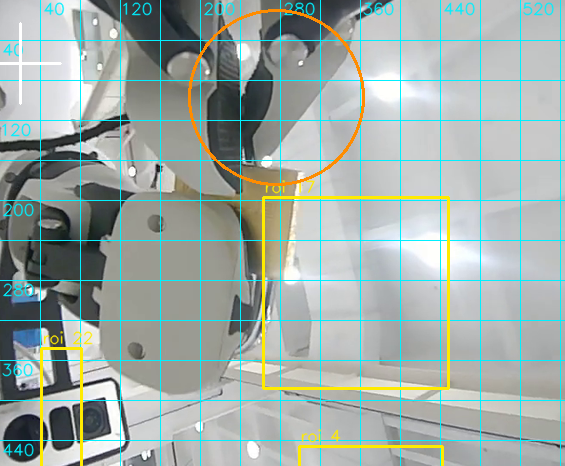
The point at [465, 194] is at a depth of 11.2 ft.
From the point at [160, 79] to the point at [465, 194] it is 11.9 ft.
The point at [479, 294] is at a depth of 11.4 ft.
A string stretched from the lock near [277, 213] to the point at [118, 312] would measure 0.2 ft.
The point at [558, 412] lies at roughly 8.2 ft from the camera.
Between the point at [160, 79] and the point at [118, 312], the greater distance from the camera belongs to the point at [118, 312].
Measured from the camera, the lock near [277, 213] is 0.4 ft away.
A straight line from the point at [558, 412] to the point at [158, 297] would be 9.9 ft long.
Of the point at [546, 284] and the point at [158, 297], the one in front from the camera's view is the point at [158, 297].
